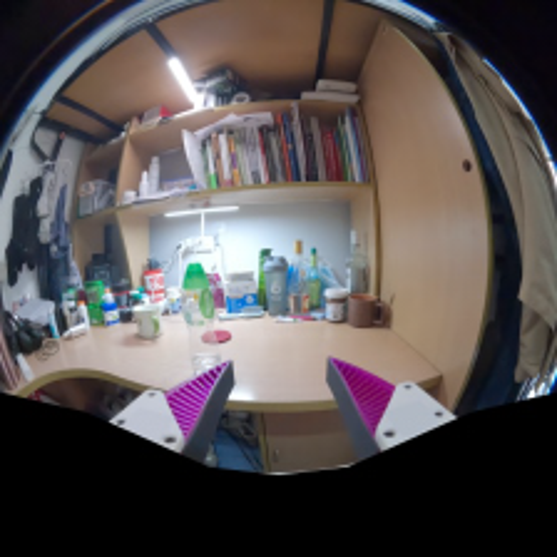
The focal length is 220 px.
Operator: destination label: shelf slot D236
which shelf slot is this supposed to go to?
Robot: shelf slot D236
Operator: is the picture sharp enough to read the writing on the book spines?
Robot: no, the image is too soft and low-res to read the spines.
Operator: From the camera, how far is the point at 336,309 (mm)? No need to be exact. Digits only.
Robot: 697
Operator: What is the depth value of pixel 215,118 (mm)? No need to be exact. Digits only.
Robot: 657
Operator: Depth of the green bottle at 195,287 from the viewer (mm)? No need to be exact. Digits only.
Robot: 363
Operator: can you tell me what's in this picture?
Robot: a fisheye view of a wooden desk with bottles, mugs and other stuff on it, a shelf of books above, and two gripper fingers in front.
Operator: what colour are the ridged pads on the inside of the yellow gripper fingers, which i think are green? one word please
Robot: magenta
